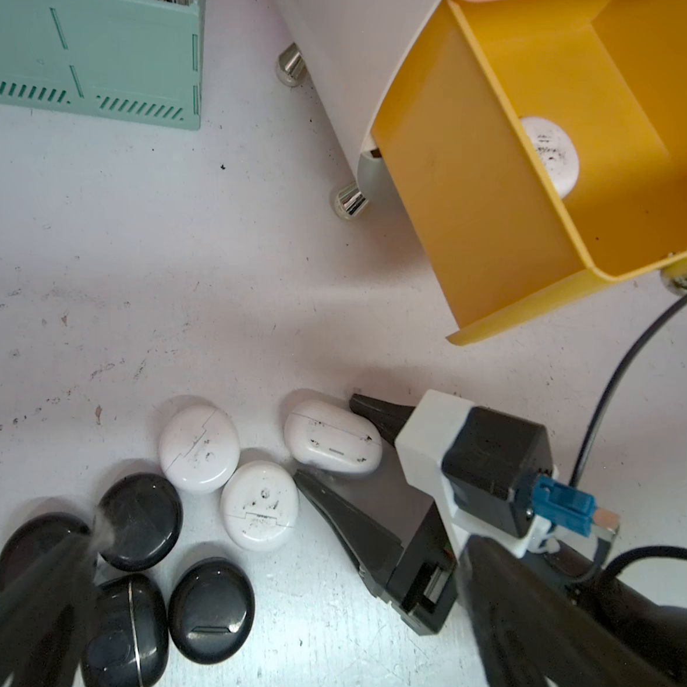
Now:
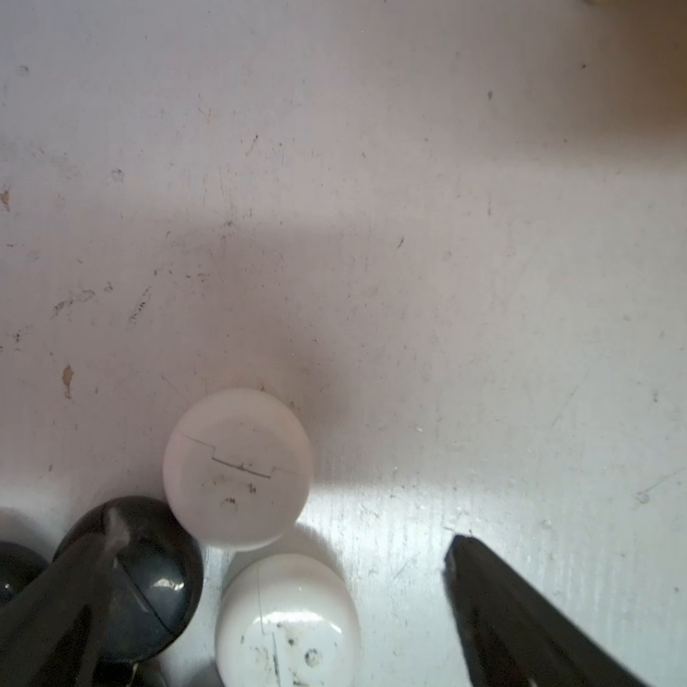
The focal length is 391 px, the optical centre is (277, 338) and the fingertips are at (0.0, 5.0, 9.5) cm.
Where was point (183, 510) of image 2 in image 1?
[171, 470]
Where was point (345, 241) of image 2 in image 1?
[247, 328]
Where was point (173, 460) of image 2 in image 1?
[162, 448]
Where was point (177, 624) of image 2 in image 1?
[171, 537]
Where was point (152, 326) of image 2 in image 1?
[147, 380]
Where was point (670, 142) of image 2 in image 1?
[391, 274]
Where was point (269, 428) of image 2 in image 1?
[217, 424]
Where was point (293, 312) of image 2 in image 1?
[223, 366]
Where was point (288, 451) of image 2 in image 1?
[227, 430]
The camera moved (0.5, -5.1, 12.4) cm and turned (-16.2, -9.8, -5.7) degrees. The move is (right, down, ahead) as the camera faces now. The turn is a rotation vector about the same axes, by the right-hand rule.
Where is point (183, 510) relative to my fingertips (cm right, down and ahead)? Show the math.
Same point in image 1: (171, 470)
Lens distortion: small
Without the rotation = (171, 470) rotated by (16.2, 9.8, 5.7) degrees = (238, 346)
Parallax in y = 346 - 510 = -164 px
Pixels from centre = 346 - 338 = 8 px
Depth = (focal length * move down - pixels from centre * move ahead) / parallax = (391 * (-5.1) - 8 * 12.4) / (-164) = (-1994.1 - 99.2) / (-164) = -2093.3 / (-164) = 12.8 cm
Right of the camera ≈ -3.1 cm
Down from the camera ≈ 5.2 cm
Offset = (right, down, depth) - fingertips = (-3.1, 5.2, 12.8) - (0.0, 5.0, 9.5) = (-3.1, 0.2, 3.3) cm
Would the fingertips close on that exact spot? no
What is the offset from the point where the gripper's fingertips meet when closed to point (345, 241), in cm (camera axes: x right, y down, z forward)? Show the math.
Same point in image 1: (247, 328)
Lens distortion: small, but non-square pixels can throw off triangulation
Estimated depth ≈ 14.0 cm
Right of the camera ≈ 2.4 cm
Down from the camera ≈ -3.3 cm
Offset = (right, down, depth) - fingertips = (2.4, -3.3, 14.0) - (0.0, 5.0, 9.5) = (2.4, -8.3, 4.5) cm
Would the fingertips close on that exact spot? no
